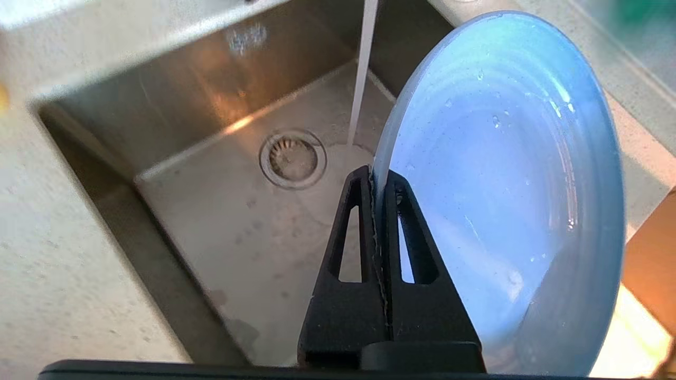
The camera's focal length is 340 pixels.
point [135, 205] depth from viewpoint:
487 millimeters
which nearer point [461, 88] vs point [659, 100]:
point [461, 88]
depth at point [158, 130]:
496 millimeters
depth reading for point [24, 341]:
270 millimeters
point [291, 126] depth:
629 millimeters
